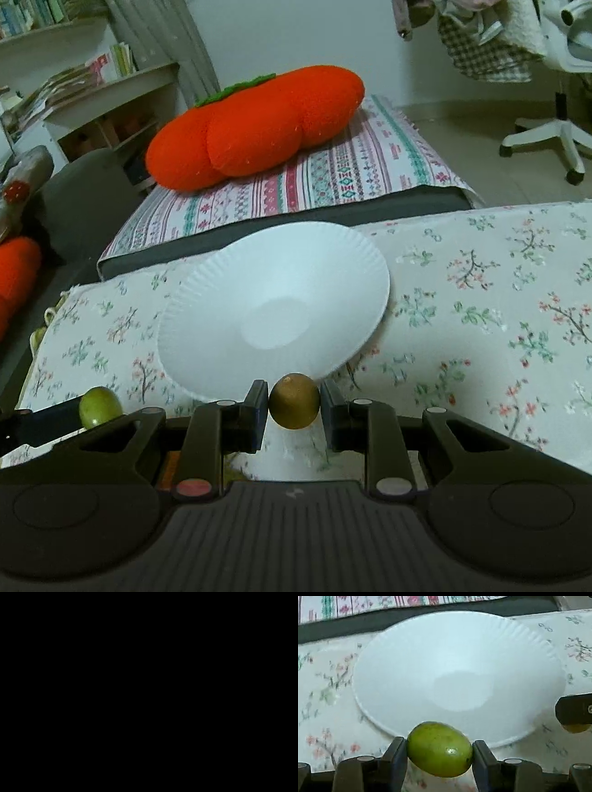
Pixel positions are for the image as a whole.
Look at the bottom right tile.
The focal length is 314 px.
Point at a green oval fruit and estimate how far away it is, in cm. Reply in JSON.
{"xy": [439, 754], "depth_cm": 14.2}
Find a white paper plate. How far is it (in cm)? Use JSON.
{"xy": [401, 677], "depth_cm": 33.1}
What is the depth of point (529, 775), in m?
0.092
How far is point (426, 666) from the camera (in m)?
0.353
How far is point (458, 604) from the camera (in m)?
0.445
